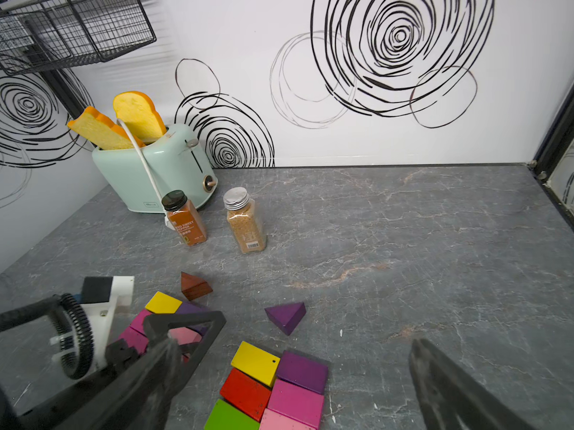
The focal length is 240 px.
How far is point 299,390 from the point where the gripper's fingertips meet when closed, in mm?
234

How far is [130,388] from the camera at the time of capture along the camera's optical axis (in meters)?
0.071

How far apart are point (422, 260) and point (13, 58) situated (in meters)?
0.907

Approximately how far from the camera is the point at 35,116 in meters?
0.671

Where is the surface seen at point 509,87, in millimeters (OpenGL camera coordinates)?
(436, 233, -455)

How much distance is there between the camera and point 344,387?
0.942 ft

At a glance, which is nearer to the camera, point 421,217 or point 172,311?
point 172,311

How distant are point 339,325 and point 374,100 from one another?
0.455m

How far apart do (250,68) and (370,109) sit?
11.67 inches

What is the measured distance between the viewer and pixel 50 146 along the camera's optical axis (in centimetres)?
70.1

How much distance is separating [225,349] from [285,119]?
1.641ft

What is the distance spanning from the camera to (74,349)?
21.3 cm

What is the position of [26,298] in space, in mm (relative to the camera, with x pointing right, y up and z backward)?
(-520, -155, -498)

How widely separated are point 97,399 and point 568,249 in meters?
0.548

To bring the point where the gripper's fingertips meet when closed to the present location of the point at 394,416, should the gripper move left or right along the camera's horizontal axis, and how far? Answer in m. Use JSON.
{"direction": "right", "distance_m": 0.114}

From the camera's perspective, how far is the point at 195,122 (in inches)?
27.59

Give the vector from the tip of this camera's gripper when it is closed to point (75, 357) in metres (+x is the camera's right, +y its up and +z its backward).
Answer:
(-0.184, -0.064, -0.117)

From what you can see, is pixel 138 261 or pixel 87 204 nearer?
pixel 138 261

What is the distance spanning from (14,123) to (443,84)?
1.024 metres

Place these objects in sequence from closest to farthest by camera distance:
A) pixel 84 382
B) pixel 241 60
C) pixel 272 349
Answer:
pixel 84 382, pixel 272 349, pixel 241 60

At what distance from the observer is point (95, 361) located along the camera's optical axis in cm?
22.1

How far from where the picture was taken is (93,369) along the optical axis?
0.221 metres

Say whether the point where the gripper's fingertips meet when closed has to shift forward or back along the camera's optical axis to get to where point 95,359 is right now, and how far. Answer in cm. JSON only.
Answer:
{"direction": "forward", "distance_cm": 12.5}

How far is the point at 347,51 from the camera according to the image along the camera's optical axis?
497mm

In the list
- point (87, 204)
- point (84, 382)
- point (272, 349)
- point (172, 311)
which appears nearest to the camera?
point (84, 382)

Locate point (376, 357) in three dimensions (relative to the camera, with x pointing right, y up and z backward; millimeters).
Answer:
(114, -168, -301)

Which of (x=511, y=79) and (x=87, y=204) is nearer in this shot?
(x=511, y=79)
